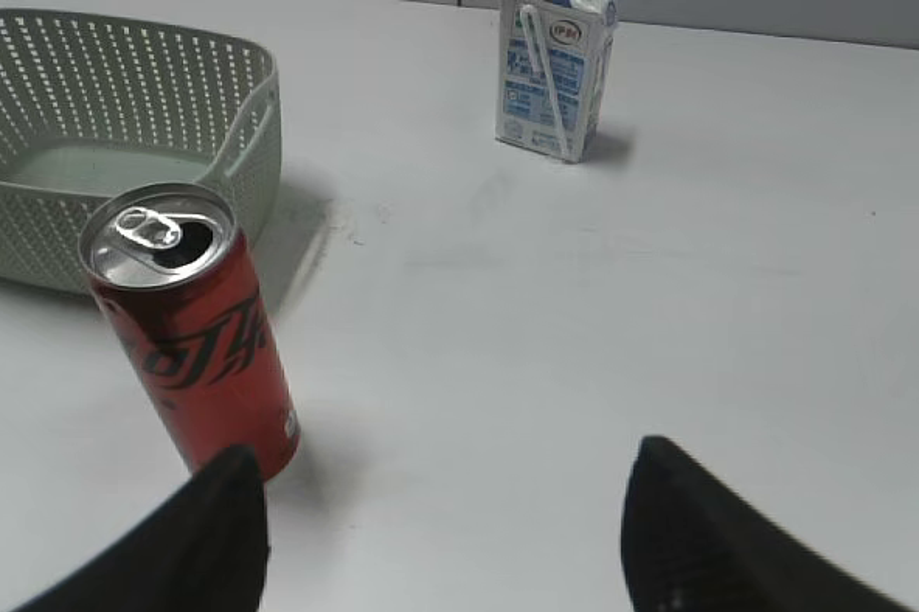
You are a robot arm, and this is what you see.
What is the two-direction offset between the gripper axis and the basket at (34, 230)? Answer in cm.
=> left by 20.4 cm; down by 3.5 cm
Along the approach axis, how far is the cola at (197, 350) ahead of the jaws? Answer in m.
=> about 0.159 m
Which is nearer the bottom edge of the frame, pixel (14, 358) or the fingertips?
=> the fingertips
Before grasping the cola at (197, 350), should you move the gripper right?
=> no
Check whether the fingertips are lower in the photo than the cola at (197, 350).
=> yes
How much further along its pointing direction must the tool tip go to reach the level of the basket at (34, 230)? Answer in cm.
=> about 28.3 cm
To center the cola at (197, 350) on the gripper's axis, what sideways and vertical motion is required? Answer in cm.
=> left by 9.0 cm; down by 4.6 cm
